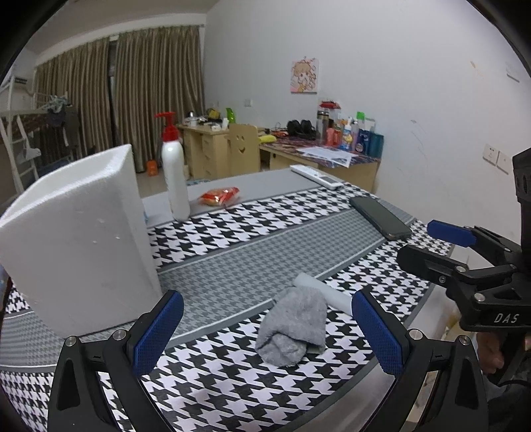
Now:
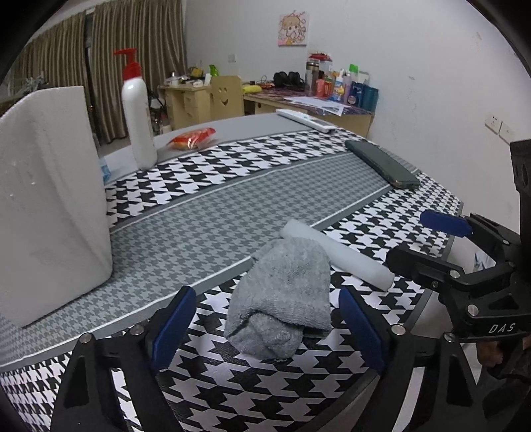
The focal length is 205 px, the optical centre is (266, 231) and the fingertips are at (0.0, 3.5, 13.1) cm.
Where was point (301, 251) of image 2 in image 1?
[306, 295]
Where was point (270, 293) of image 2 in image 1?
[285, 321]
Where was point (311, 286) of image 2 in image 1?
[312, 319]
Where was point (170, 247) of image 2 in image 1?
[210, 289]
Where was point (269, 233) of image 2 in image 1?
[285, 282]
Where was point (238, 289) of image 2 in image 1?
[265, 319]
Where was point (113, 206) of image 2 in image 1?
[156, 251]
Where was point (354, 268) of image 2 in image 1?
[345, 308]
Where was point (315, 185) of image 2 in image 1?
[321, 243]
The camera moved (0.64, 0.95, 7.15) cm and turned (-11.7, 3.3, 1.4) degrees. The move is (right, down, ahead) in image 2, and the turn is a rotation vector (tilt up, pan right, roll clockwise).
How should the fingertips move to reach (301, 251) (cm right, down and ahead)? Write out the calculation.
Match in image 1: (306, 295)
Lens distortion: small
Without the rotation = (306, 295) rotated by (11.7, -3.3, -1.4) degrees = (293, 250)
Parallax in x = 293 - 301 = -8 px, too small to triangulate
Estimated depth ≈ 14.3 cm
Right of the camera = (x - centre x) * depth / focal length = (301 - 266) * 14.3 / 205 = 2.4 cm
Down from the camera = (y - centre y) * depth / focal length = (251 - 231) * 14.3 / 205 = 1.4 cm
Offset = (right, down, depth) - fingertips = (2.4, 1.4, 14.3) - (0.0, 3.5, 13.1) = (2.4, -2.1, 1.2) cm
Between the fingers? no
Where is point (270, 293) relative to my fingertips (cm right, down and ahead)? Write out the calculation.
Match in image 1: (285, 321)
Lens distortion: too large to triangulate
Estimated depth ≈ 10.3 cm
Right of the camera = (x - centre x) * depth / focal length = (270 - 266) * 10.3 / 205 = 0.2 cm
Down from the camera = (y - centre y) * depth / focal length = (293 - 231) * 10.3 / 205 = 3.1 cm
Offset = (right, down, depth) - fingertips = (0.2, 3.1, 10.3) - (0.0, 3.5, 13.1) = (0.2, -0.4, -2.8) cm
Between the fingers? maybe
